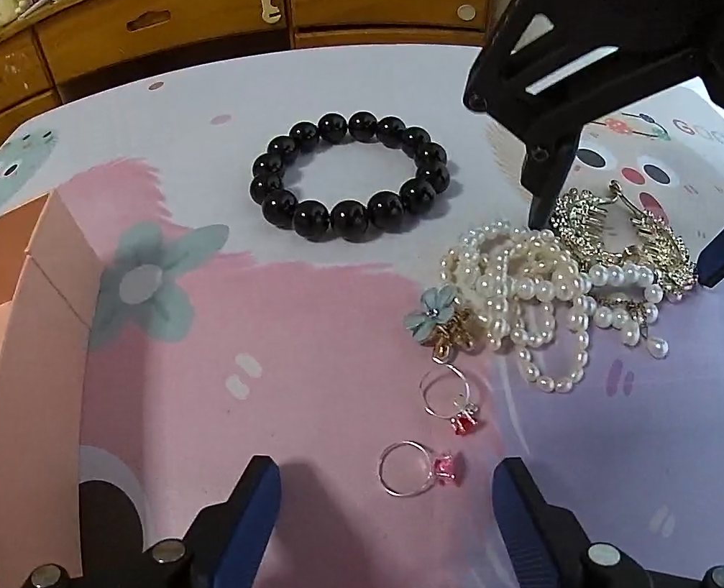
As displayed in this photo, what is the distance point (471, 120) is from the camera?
24.0 cm

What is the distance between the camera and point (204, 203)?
0.660 ft

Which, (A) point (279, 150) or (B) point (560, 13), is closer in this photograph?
(B) point (560, 13)

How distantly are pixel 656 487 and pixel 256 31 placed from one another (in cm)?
81.4

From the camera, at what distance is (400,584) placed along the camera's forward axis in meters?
0.101

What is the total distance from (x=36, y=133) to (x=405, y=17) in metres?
0.601

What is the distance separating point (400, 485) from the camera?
0.392 ft

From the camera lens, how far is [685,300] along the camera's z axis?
6.20 inches

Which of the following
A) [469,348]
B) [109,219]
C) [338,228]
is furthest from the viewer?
[109,219]

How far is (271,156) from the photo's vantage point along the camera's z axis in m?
0.199

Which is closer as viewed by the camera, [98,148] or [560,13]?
[560,13]

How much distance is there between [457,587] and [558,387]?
7.2cm

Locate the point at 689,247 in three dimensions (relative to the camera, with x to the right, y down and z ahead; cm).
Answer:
(16.3, -3.0, 17.8)

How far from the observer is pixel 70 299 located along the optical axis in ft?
0.480

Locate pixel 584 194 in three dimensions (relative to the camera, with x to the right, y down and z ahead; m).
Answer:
(0.110, -0.053, 0.198)

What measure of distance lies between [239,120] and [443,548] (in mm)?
249

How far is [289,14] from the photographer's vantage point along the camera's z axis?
0.648 meters
